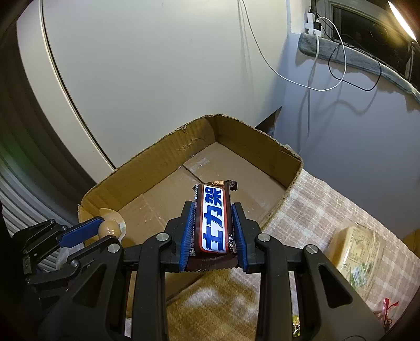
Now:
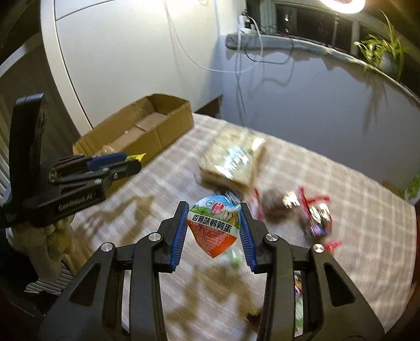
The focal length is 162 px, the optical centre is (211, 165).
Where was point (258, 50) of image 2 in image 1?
[339, 64]
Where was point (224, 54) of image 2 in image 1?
[293, 57]
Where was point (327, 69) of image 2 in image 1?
[406, 110]
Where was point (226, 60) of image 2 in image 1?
[294, 65]
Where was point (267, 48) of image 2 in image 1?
[350, 65]
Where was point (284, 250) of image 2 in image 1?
on the gripper
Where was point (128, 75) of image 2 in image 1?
[172, 73]
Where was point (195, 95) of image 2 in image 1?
[258, 107]
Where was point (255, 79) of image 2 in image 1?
[327, 98]
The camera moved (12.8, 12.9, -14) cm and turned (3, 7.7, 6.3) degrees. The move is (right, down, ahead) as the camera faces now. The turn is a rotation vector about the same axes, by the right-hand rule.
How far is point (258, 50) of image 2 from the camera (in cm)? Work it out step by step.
In image 1: (339, 64)
Lens distortion: too large to triangulate
Depth ≈ 51.5 cm
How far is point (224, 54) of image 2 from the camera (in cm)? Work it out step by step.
In image 1: (293, 57)
Lens distortion: too large to triangulate
Depth ≈ 61.6 cm
